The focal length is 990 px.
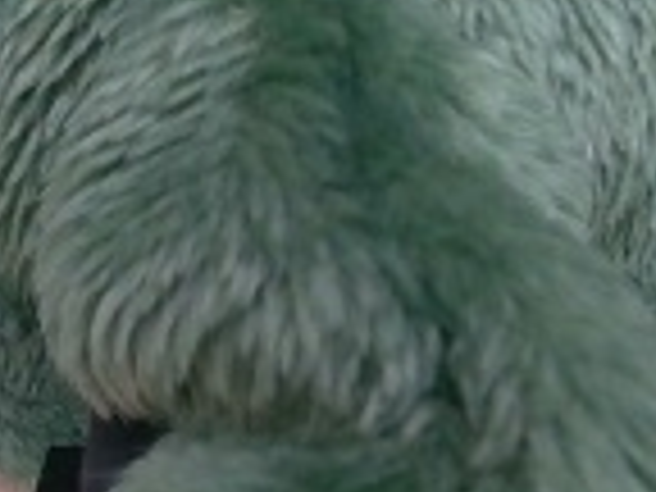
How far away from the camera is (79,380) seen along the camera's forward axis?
0.08 meters

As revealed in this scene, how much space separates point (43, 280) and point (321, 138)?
2.6 centimetres

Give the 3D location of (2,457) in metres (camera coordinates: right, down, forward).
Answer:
(-0.035, 0.023, 0.101)

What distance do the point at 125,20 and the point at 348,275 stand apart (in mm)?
30

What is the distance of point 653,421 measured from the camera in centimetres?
7.0

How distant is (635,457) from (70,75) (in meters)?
0.05

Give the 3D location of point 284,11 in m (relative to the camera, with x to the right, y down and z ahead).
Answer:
(-0.004, -0.019, 0.081)

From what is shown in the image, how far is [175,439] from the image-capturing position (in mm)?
74

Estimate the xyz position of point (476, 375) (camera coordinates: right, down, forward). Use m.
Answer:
(0.010, 0.009, 0.068)

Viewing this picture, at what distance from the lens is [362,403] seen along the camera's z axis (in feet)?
0.23

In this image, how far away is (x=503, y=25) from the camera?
88 mm

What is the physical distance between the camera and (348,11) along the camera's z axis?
0.08 meters

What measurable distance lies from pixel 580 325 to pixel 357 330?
0.61 inches

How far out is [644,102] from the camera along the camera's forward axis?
9.4 cm

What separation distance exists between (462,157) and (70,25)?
0.03 metres

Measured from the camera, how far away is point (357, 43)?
0.266 feet

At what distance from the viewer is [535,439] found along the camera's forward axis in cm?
6.7
